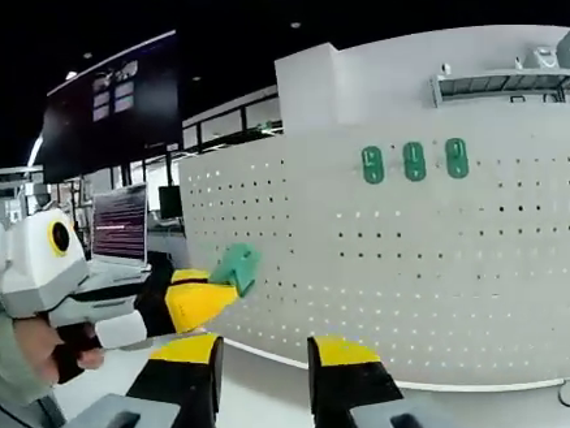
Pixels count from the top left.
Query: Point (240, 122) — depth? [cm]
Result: 405.4
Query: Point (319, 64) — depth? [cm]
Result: 261.6
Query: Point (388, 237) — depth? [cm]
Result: 31.6
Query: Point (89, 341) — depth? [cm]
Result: 12.9
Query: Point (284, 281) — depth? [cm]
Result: 40.7
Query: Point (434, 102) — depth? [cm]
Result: 221.0
